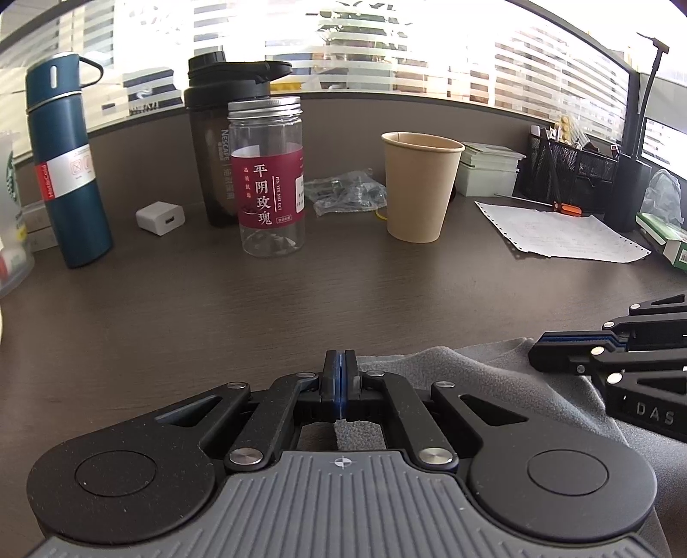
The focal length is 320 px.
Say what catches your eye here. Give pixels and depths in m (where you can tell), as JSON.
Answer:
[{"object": "dark shaker bottle", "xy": [219, 129], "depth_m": 0.262}, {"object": "blue flask", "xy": [65, 163]}, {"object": "mesh organiser", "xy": [571, 172]}, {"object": "white paper sheet", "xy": [558, 232], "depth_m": 0.338}, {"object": "grey towel", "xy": [494, 382], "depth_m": 0.150}, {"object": "red label", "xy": [269, 180], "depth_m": 0.235}]

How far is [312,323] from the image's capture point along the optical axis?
0.21m

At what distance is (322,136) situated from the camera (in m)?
0.39

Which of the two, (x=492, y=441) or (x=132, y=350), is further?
(x=132, y=350)

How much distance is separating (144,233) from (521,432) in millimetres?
390

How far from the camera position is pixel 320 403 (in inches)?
3.74

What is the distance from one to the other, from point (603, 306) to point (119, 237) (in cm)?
52.0

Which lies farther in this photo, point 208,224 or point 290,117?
point 208,224

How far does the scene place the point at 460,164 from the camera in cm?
41.6

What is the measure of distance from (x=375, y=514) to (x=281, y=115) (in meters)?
0.25

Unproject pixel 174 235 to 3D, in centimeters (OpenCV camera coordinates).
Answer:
(-18.4, -5.7, 31.6)

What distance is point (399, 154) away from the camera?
0.25 m

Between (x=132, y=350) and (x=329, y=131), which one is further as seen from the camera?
(x=329, y=131)

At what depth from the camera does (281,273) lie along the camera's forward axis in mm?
256

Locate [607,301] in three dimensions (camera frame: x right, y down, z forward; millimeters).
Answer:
(246, 13, 224)

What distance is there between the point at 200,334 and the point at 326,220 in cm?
19.2

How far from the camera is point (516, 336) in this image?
0.641 ft

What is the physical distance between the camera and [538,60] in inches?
14.39
